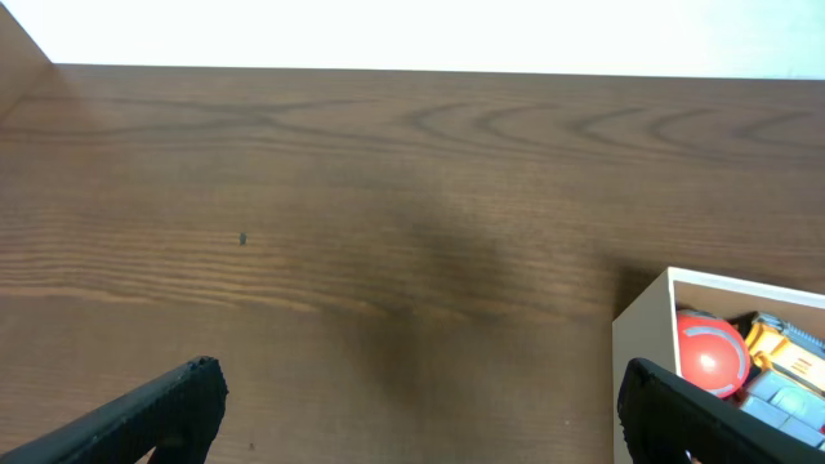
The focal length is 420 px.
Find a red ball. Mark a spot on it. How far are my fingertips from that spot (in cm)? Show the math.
Where the fingertips would meet: at (410, 380), depth ≈ 9.5 cm
Red ball: at (714, 356), depth ≈ 25.9 cm
Forward = object depth − fingertip depth = 25.9 − 9.5 = 16.4 cm
Right of the fingertips ≈ 18.9 cm
Down from the fingertips ≈ 4.4 cm
Total distance = √(forward² + right² + down²) = √(16.4² + 18.9² + 4.4²) = 25.4 cm
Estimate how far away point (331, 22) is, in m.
0.506
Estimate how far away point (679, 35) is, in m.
0.486
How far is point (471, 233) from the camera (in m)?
0.419
